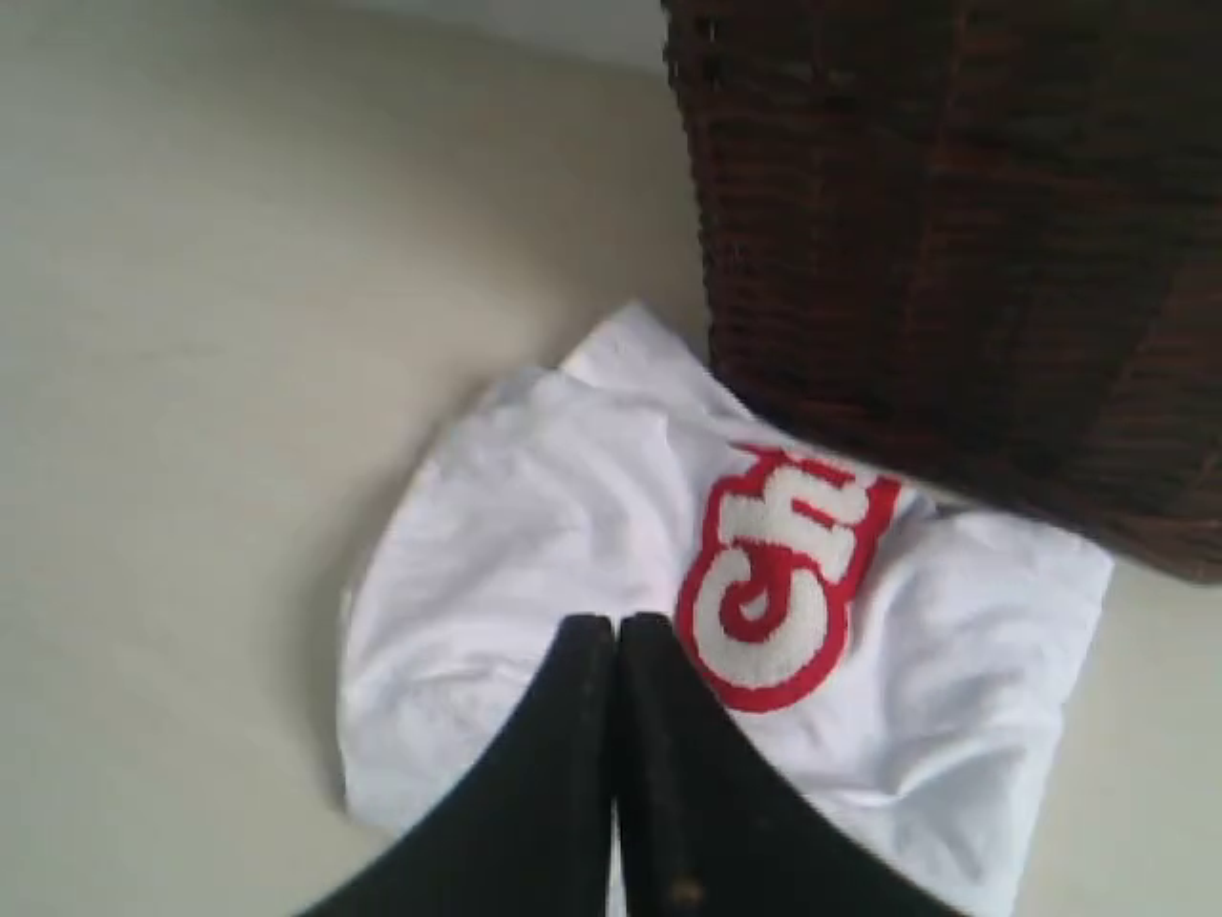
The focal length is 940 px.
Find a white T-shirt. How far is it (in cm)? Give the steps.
Position in the image: (892, 640)
Endpoints: (387, 531), (1059, 730)
Span in the image = √((1059 - 387)² + (730 - 531)²) = 701 px
Actual span ≈ 31.8 cm
Distance = focal length · actual span / span in the image = 940 · 31.8 / 701 = 42.6 cm
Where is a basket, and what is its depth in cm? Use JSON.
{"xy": [961, 214], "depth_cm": 33.6}
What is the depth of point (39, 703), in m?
0.471
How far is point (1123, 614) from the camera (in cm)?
42.5
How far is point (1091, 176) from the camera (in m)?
0.299
